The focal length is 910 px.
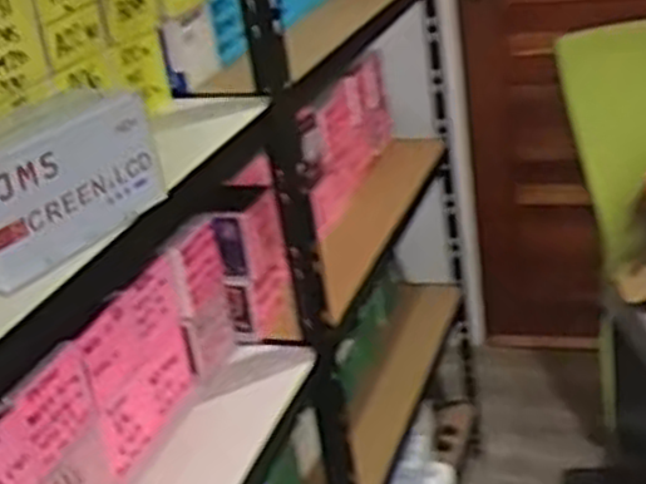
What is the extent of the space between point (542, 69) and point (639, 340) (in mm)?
666

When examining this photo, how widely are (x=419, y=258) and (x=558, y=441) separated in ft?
1.935

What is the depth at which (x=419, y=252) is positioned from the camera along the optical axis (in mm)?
1873

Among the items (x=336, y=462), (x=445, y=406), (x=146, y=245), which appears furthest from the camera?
(x=445, y=406)

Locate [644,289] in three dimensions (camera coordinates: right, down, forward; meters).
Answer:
(0.577, 0.086, 1.587)

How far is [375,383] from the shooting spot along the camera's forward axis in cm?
170.9

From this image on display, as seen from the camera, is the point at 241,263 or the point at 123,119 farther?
the point at 241,263

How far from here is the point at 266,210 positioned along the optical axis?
1.175 meters

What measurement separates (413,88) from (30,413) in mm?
1053

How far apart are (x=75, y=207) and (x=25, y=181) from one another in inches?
2.22

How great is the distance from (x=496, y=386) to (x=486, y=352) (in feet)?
0.434

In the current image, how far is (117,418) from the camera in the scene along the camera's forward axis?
1.010m

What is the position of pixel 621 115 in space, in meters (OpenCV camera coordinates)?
(0.590, -0.249, 1.734)

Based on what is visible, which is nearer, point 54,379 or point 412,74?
point 54,379

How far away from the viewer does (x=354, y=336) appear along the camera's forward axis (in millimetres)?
1773

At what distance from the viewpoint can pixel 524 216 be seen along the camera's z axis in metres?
2.243

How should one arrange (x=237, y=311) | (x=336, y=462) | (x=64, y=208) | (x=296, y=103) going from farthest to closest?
(x=336, y=462) → (x=237, y=311) → (x=296, y=103) → (x=64, y=208)

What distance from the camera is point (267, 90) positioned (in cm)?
103.8

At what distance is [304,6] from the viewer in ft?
4.583

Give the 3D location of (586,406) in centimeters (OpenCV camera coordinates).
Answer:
(63.0, 39.5, 214.0)

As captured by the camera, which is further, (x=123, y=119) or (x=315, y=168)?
(x=315, y=168)

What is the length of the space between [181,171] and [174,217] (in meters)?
0.043

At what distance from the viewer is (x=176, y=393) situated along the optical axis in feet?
3.646
